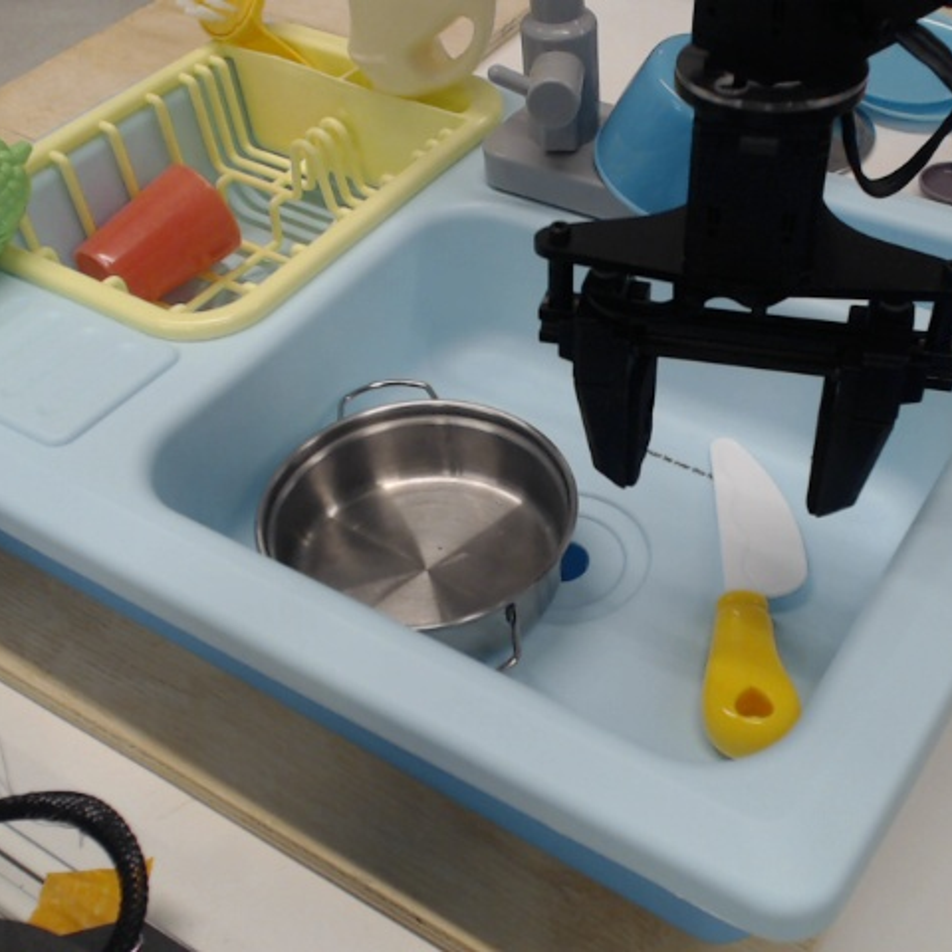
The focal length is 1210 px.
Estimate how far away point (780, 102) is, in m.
0.23
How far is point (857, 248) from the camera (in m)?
0.28
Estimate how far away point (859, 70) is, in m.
0.25
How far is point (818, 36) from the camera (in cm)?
23.3
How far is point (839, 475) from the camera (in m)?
0.29
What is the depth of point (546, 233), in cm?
28.8
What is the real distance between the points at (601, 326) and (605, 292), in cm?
0.9
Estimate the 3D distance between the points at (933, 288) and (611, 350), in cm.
7.4
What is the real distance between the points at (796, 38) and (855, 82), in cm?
1.9
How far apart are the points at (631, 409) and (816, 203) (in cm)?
7.2
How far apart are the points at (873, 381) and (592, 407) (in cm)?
6.8
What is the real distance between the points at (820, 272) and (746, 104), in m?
0.05
